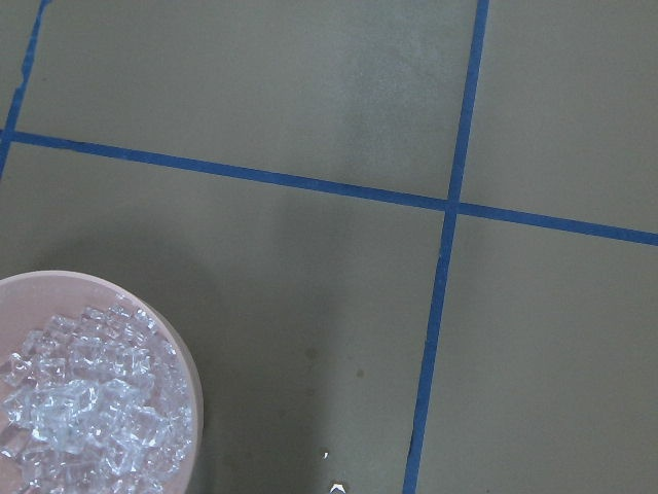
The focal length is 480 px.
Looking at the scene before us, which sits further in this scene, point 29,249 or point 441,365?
point 29,249

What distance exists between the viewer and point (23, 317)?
357mm

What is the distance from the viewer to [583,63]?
41.5cm

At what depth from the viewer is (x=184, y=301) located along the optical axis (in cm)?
40.1

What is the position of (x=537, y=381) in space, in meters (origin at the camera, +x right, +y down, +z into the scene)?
(0.165, 0.109, 0.380)

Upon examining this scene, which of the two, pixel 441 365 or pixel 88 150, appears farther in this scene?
pixel 88 150

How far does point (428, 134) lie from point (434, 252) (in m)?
0.103

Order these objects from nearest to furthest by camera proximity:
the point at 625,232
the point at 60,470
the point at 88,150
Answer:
the point at 60,470 → the point at 625,232 → the point at 88,150

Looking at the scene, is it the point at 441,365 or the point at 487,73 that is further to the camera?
the point at 487,73

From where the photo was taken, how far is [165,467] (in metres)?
0.345

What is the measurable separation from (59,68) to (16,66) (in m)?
0.041

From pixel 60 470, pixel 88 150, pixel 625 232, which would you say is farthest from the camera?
pixel 88 150

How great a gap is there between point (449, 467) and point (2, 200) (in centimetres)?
44.3

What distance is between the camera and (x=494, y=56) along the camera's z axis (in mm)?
420

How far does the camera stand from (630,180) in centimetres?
39.9

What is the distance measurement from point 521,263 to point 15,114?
1.531 ft

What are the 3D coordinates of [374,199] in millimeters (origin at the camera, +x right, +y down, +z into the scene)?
(38, -40, 406)

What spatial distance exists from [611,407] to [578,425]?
3.0cm

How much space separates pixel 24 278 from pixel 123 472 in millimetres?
157

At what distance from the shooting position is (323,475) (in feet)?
1.234

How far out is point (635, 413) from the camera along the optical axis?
37.3 centimetres

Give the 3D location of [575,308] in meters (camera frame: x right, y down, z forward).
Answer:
(0.199, 0.051, 0.386)

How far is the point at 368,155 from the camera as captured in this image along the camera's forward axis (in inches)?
16.21
